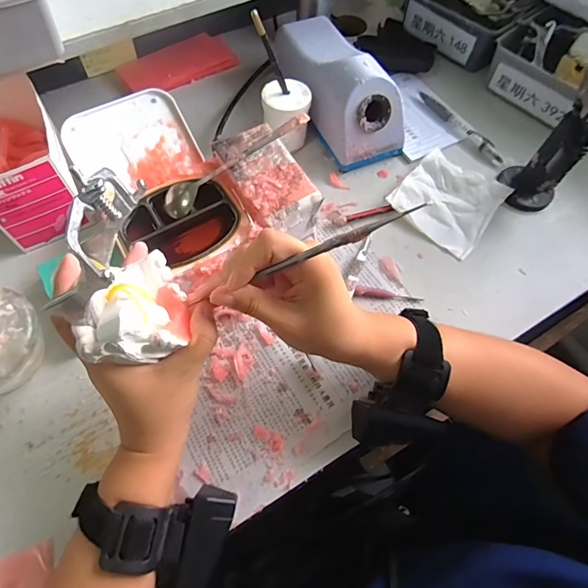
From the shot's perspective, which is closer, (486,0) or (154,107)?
(154,107)

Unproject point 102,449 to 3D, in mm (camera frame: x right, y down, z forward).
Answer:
(-158, 127, 343)

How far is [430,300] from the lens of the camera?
0.420 m

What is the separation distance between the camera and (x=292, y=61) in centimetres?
49.7

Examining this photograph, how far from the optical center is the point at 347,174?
0.486 metres

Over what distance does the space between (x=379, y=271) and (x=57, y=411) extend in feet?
1.070

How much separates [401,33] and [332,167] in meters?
0.289

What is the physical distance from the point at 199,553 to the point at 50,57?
1.413 feet

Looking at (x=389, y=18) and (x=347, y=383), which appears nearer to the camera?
(x=347, y=383)

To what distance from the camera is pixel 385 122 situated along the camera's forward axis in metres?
0.456

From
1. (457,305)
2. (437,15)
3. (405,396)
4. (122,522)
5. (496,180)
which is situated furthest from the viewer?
(437,15)

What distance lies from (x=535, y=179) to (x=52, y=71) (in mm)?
613

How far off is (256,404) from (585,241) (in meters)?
0.398

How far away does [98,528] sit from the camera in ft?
0.866

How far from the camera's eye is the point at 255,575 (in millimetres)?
420

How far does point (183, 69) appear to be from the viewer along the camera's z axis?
21.68 inches

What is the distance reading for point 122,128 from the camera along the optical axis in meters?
0.421

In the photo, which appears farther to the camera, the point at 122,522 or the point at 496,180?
the point at 496,180

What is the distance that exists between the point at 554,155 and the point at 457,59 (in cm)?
26.2

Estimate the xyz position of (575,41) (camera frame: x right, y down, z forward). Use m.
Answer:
(0.345, -0.311, 0.497)

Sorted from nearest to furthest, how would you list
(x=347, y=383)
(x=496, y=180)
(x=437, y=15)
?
(x=347, y=383) < (x=496, y=180) < (x=437, y=15)

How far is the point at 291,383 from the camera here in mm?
375

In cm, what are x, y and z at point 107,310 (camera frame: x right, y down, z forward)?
(-11.7, 1.0, 25.2)
